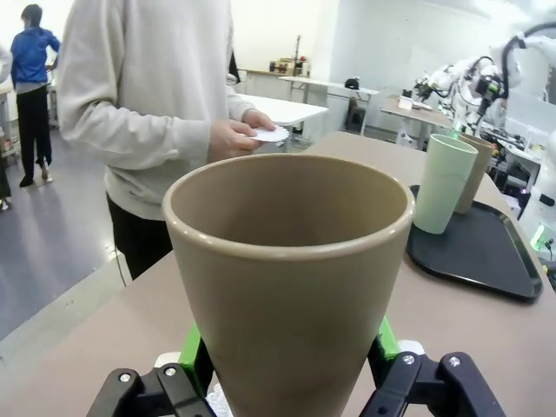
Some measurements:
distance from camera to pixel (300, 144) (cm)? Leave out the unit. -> 399.2
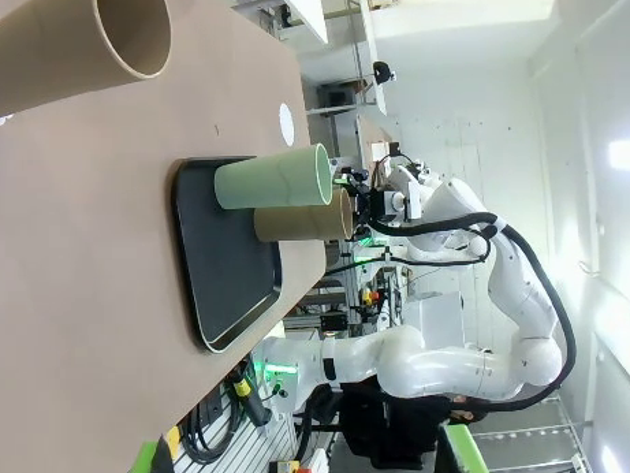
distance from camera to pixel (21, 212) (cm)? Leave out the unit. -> 35.2
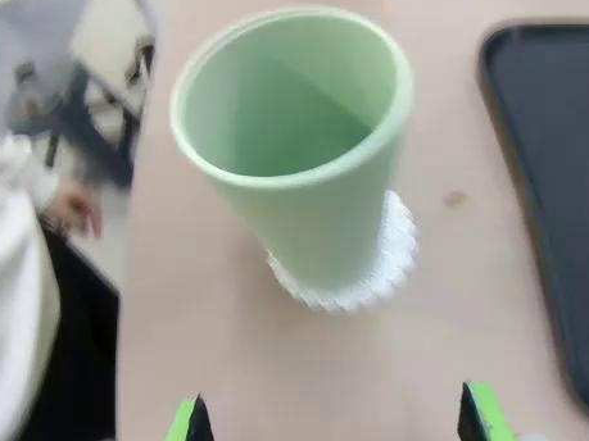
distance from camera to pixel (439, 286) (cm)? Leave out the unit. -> 27.5
